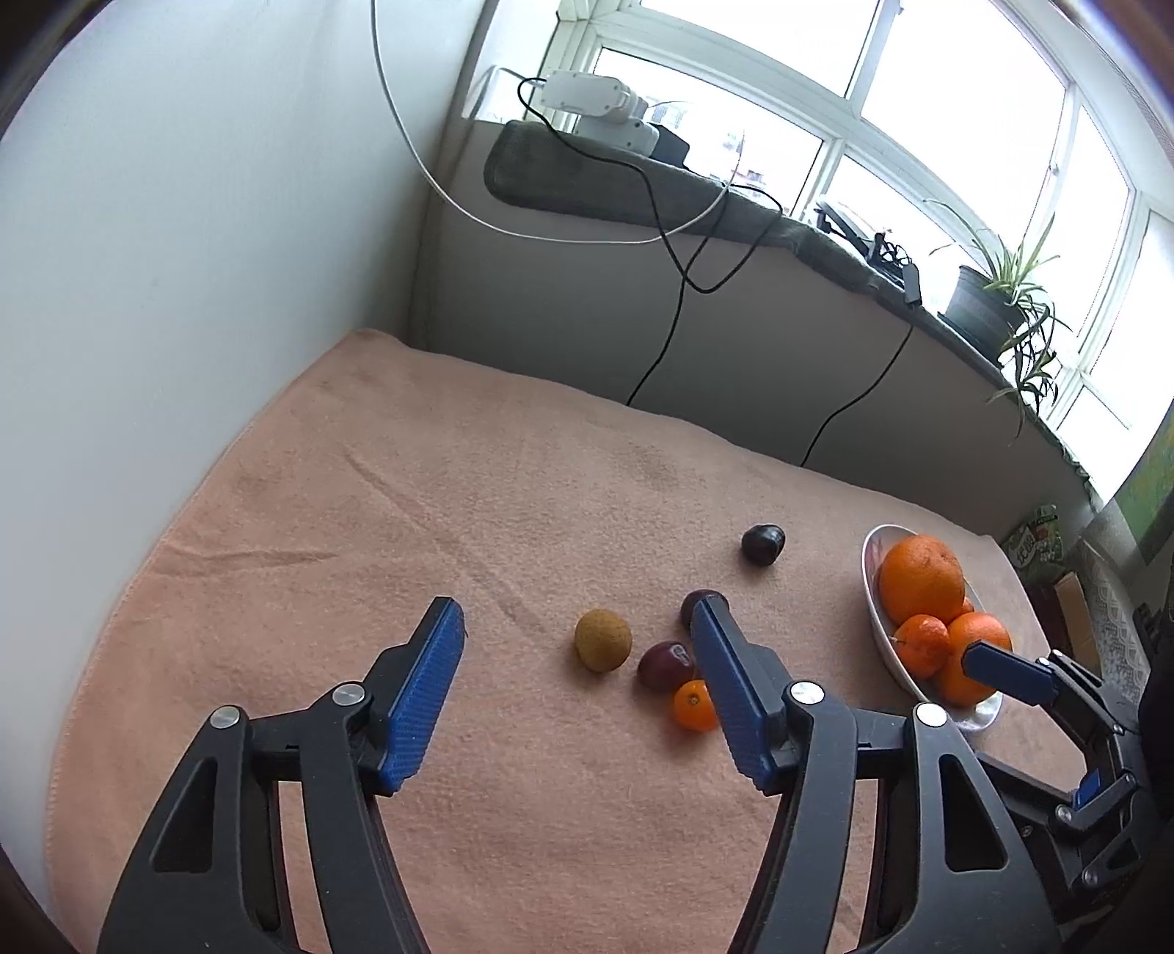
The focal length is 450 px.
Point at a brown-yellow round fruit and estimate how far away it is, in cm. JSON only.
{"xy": [601, 634], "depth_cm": 18.3}
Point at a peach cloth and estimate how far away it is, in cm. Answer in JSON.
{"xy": [560, 816], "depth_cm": 13.4}
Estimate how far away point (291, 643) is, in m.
0.15
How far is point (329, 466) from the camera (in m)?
0.22
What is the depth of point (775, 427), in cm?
50.9
